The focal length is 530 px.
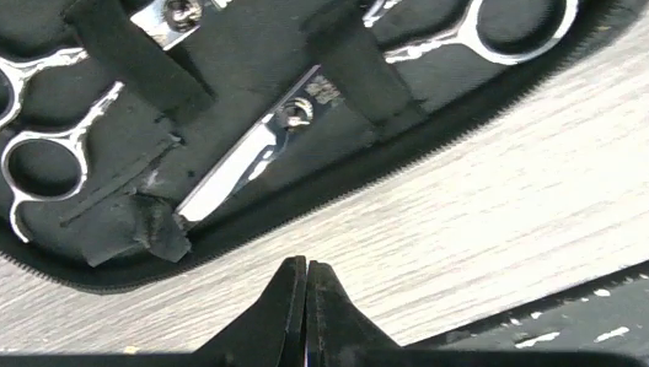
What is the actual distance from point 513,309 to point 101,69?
181mm

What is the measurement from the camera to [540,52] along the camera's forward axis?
15.3 centimetres

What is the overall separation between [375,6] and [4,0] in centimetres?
9.8

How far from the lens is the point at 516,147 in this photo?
0.17 meters

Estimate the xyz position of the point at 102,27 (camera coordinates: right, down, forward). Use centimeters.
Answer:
(-6.0, -4.2, 14.3)

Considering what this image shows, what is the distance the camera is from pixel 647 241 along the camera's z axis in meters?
0.20

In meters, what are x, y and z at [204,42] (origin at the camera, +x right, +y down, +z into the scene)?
(-0.033, -0.039, 0.148)

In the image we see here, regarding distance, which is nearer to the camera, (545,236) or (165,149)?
(165,149)

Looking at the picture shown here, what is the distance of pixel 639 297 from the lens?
0.22m

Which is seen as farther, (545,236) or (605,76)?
(545,236)

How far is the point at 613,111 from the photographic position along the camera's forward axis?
169 millimetres

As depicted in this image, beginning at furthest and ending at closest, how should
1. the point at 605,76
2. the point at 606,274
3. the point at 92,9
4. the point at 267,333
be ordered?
the point at 606,274 → the point at 605,76 → the point at 92,9 → the point at 267,333

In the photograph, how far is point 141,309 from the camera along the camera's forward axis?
20.9cm

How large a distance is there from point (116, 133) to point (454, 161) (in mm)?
108

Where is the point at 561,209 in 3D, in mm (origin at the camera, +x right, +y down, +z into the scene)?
(84, 9, 191)

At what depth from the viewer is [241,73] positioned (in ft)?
0.51

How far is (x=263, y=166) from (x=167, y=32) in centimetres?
5.0

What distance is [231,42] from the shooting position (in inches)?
5.85

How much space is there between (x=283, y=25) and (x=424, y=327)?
0.14 m

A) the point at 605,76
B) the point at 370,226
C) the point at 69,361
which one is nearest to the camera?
the point at 69,361

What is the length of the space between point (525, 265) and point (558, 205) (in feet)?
0.10

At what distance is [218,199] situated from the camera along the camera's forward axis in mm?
179

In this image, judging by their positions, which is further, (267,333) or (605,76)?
(605,76)
